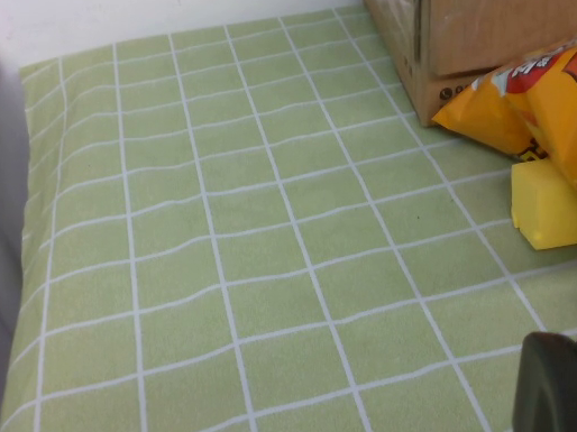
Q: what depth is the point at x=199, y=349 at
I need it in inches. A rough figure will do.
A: 14 in
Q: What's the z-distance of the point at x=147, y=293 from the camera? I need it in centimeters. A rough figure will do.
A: 38 cm
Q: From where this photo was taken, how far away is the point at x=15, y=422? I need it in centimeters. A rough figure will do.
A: 33 cm
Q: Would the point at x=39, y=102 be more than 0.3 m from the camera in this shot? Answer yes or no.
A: Yes
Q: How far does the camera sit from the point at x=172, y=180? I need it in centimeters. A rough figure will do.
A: 45 cm
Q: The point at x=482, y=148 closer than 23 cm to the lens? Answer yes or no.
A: No
